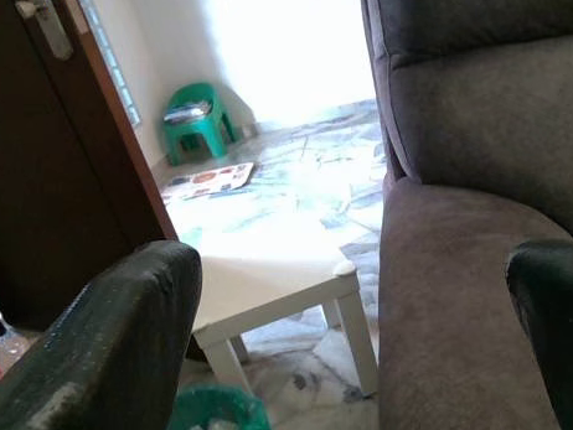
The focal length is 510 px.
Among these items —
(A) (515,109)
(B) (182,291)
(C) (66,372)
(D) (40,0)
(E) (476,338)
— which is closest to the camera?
(C) (66,372)

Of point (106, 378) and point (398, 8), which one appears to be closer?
point (106, 378)

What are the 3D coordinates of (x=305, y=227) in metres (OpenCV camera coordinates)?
(0.047, 0.028, 1.193)

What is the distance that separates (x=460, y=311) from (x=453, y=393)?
0.10 m

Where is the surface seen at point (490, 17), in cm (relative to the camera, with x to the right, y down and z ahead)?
(28.6, -27.7, 68.0)

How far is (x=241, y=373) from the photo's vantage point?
1.02 m

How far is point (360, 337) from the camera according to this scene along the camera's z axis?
1045 millimetres

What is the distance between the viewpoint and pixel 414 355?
44.0 centimetres

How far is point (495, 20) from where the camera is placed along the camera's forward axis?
26.81 inches

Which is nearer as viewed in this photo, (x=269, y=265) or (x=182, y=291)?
(x=182, y=291)

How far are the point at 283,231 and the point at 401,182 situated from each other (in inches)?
17.83

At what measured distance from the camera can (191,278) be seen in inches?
3.87

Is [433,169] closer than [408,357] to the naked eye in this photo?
No

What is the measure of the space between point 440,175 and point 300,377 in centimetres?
72.2

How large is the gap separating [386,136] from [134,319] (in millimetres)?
831

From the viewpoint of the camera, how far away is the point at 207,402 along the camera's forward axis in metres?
0.91

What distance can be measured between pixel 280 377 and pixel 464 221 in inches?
31.10

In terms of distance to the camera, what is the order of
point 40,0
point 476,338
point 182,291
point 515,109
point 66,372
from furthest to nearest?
point 40,0, point 515,109, point 476,338, point 182,291, point 66,372

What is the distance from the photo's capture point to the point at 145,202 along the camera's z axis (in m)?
1.17

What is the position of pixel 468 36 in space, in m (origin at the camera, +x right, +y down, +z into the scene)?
(0.261, -0.257, 0.699)

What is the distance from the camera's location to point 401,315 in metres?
0.51

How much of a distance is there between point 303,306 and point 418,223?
0.39m

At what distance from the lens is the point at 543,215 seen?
0.68 meters
